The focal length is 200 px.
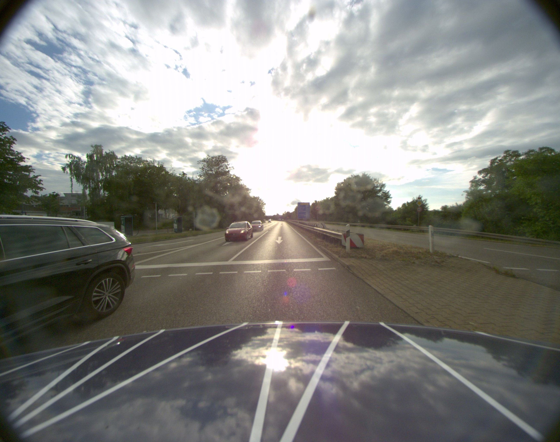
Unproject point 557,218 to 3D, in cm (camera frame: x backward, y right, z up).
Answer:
(-1284, 1803, 34)

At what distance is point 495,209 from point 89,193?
51.5m

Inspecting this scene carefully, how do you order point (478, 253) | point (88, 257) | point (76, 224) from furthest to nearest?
1. point (76, 224)
2. point (478, 253)
3. point (88, 257)

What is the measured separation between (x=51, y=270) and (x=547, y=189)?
73.2 feet

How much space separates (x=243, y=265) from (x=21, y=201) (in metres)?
23.5

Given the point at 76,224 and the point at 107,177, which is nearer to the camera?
the point at 76,224

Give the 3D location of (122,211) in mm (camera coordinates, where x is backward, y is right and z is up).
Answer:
(-34120, -27459, 1976)

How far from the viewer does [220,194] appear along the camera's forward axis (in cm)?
4633

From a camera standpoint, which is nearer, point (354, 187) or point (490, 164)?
point (490, 164)

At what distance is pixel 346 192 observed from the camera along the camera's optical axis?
158ft

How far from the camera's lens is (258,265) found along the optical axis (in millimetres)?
7061

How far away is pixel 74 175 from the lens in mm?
29595

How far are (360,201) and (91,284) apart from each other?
44.1 meters

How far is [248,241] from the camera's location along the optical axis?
48.9 feet

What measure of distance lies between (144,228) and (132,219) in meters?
22.1

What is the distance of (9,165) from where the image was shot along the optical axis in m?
16.7

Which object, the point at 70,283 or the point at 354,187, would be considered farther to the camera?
the point at 354,187

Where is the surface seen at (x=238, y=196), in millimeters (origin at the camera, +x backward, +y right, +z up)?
(-53368, -11485, 7344)

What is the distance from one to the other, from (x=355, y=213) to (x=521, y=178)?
32.3 meters

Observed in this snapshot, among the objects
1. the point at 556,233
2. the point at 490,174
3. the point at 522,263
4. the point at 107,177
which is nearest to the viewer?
the point at 522,263

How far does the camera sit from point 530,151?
84.2ft

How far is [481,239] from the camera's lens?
14970 millimetres

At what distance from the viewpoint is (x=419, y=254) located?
752 cm
